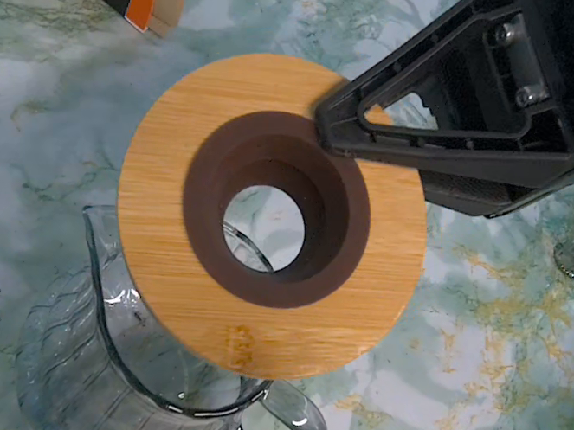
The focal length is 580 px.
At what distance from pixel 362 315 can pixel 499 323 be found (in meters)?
0.292

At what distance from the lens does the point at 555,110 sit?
0.191m

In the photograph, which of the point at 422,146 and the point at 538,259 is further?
the point at 538,259

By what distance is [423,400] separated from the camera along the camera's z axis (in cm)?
37.2

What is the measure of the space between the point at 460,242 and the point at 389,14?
0.217m

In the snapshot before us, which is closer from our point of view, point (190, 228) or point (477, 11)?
point (190, 228)

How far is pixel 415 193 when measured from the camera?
0.200m

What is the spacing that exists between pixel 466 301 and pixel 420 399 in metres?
0.094

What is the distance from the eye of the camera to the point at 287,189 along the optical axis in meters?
0.212

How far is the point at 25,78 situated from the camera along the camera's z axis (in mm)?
330

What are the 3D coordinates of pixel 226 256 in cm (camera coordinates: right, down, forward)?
(-1.9, 1.2, 18.4)

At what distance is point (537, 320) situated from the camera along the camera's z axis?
1.529ft

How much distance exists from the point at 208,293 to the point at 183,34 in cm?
27.7

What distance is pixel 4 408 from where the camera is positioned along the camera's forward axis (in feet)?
0.814

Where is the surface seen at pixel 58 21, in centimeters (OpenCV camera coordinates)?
(-14.1, -11.1, 36.0)

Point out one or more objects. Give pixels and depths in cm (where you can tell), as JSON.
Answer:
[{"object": "glass carafe", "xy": [126, 407]}, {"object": "wooden dripper collar", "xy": [322, 333], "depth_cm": 18.3}]

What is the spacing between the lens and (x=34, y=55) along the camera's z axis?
0.339 metres

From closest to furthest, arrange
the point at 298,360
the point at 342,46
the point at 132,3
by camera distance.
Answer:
the point at 298,360 < the point at 132,3 < the point at 342,46
